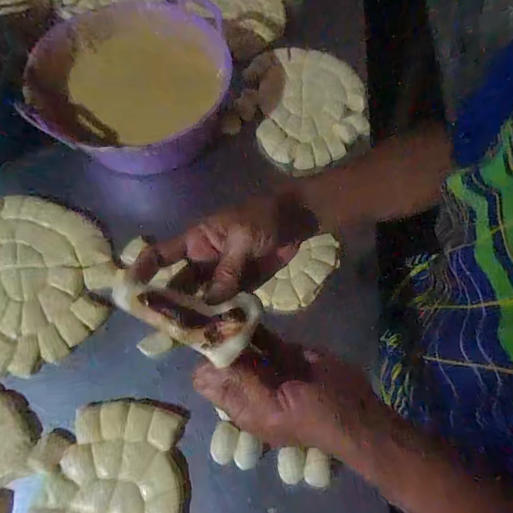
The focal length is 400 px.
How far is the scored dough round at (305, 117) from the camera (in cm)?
69.4
